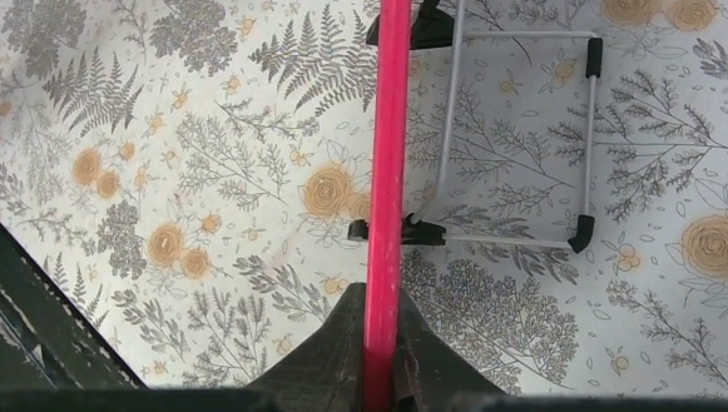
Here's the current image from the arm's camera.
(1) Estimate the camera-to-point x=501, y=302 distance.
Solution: 370 mm
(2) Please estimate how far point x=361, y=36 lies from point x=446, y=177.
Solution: 150 mm
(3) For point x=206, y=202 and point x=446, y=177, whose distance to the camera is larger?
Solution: Point x=206, y=202
